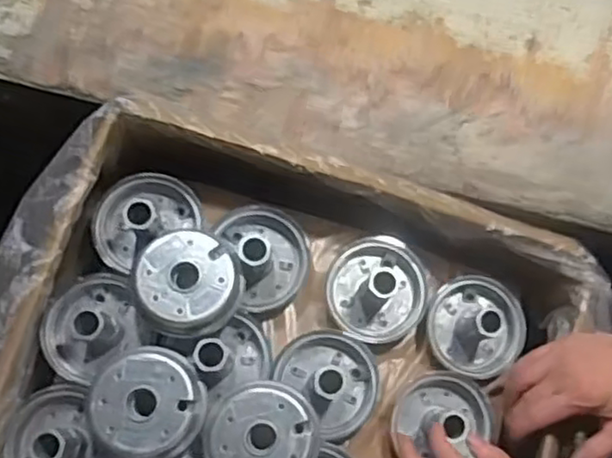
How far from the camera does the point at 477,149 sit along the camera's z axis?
62.7cm

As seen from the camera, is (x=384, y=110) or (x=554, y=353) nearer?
(x=554, y=353)

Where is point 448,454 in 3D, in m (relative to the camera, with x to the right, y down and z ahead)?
(0.112, 0.177, 0.518)

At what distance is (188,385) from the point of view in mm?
551

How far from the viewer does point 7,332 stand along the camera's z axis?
1.723ft

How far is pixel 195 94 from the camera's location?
650 millimetres

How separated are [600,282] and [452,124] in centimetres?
19.6

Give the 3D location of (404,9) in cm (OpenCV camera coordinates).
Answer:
(9.8, -20.9, 67.8)

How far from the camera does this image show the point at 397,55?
66.0cm

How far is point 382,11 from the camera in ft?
2.223

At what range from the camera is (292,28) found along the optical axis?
67.0 centimetres

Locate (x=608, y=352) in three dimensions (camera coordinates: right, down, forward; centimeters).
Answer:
(24.9, 10.1, 53.8)

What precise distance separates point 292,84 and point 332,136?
0.211 ft

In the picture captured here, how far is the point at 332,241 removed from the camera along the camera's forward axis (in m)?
0.649

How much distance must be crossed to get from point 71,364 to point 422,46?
428 mm

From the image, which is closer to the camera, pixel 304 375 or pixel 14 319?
pixel 14 319

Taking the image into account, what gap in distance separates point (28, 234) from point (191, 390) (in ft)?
0.568

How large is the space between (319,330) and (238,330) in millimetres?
72

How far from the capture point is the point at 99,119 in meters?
0.584

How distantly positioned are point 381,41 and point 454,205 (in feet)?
0.594

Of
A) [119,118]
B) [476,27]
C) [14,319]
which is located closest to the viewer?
[14,319]

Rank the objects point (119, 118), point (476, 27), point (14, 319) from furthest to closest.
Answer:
point (476, 27), point (119, 118), point (14, 319)

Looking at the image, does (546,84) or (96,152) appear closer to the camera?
(96,152)
